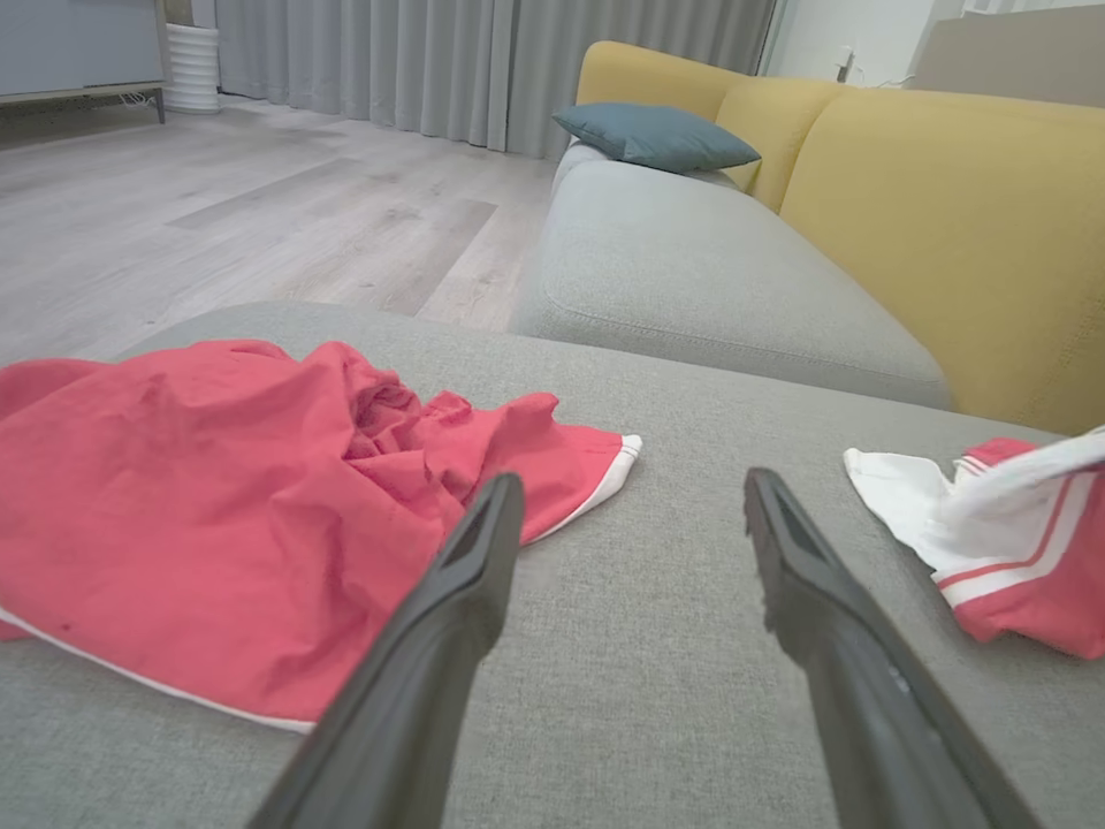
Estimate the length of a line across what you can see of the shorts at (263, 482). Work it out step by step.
Actual size ≈ 13.1 cm
Endpoints: (208, 706), (294, 358)
Apparent size = √((294 - 208)² + (706 - 358)²) = 358 px
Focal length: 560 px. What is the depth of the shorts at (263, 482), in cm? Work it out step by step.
Depth = focal length × actual size / apparent size = 560 × 13.1 / 358 = 20.5 cm
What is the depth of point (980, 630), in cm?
24.3
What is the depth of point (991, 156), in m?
0.77
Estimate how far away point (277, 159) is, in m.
2.15
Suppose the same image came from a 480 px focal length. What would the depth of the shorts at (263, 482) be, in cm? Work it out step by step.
Depth = focal length × actual size / apparent size = 480 × 13.1 / 358 = 17.6 cm
